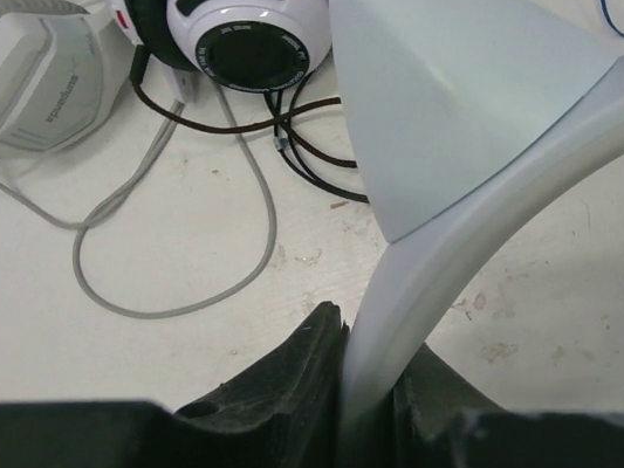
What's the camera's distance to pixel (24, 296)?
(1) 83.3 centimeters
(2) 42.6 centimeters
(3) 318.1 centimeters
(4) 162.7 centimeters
2
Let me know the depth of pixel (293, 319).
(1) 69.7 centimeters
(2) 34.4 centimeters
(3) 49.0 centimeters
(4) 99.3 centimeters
2
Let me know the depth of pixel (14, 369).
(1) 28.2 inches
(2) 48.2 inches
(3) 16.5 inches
3
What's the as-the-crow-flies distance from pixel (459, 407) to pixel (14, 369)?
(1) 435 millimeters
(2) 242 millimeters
1
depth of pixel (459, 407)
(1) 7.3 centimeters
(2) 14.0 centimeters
1
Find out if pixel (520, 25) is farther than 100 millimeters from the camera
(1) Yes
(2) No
2
